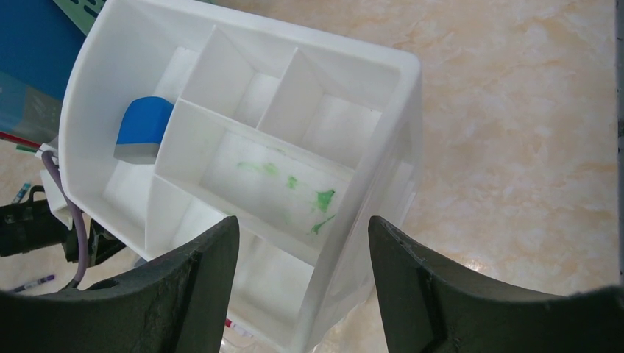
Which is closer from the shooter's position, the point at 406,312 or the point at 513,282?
the point at 406,312

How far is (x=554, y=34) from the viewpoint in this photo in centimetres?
37.9

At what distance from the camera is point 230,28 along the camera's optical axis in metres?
0.194

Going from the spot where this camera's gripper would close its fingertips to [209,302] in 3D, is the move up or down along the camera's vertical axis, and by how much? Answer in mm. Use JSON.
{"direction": "down", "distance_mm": 20}

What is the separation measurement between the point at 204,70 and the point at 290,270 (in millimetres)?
142

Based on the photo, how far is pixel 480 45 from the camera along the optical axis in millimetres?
404

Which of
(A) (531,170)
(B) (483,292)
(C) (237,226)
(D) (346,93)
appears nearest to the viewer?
(B) (483,292)

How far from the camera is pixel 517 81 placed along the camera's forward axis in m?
0.381

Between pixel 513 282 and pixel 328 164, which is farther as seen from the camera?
pixel 513 282

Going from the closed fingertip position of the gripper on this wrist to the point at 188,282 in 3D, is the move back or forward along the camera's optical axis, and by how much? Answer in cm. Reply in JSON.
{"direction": "back", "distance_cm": 6.4}

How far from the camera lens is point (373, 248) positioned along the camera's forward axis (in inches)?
5.42

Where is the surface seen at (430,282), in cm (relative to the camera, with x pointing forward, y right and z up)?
(7.7, 2.9, -2.5)

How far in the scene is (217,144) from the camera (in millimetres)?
243

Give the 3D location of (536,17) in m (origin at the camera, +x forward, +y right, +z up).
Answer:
(0.390, 0.278, 0.201)

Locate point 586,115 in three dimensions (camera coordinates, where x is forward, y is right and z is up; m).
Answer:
(0.351, 0.306, 0.071)

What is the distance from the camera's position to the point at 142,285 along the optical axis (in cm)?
7.0

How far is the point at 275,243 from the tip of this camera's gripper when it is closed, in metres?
0.027

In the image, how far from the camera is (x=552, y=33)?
38.0 cm

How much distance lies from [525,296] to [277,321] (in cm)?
16.5

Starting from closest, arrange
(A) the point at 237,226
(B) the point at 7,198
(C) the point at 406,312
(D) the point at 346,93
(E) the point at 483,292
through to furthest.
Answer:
1. (E) the point at 483,292
2. (C) the point at 406,312
3. (A) the point at 237,226
4. (D) the point at 346,93
5. (B) the point at 7,198

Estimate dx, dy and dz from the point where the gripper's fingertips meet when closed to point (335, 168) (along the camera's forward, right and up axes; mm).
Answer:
(23, 16, 26)

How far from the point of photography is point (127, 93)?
0.847 feet

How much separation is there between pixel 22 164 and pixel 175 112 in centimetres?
67.3

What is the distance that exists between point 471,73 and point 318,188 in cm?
30.8

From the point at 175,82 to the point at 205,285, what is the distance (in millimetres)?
228

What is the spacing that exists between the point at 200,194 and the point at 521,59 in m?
0.405

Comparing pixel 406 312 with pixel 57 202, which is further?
pixel 57 202
